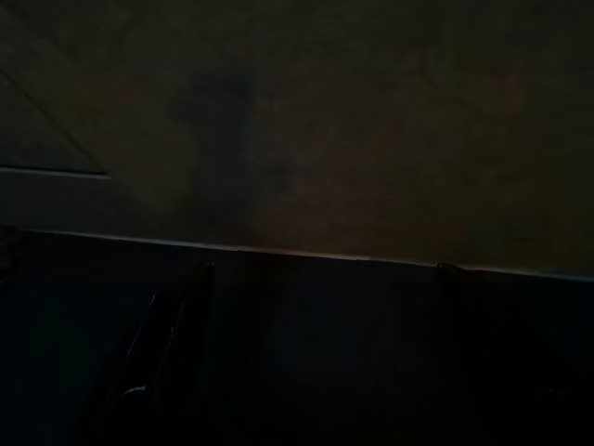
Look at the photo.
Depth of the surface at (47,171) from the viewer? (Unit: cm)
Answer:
50.7
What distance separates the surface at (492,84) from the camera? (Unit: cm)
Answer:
26.9
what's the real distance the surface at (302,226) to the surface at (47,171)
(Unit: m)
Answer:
0.364
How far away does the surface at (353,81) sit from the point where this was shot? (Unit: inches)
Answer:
11.2
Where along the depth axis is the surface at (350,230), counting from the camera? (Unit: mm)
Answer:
583
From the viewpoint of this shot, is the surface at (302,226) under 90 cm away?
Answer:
Yes.
